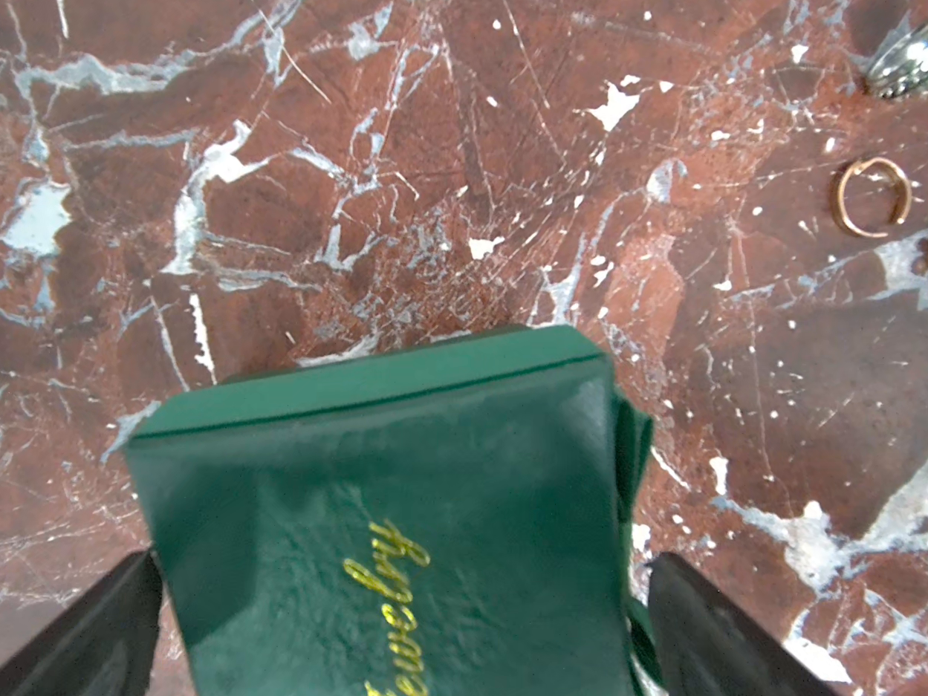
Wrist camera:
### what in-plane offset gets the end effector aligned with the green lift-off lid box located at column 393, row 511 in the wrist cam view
0.003 m left / 0.019 m up.

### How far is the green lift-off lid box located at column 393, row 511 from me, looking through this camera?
0.086 m.

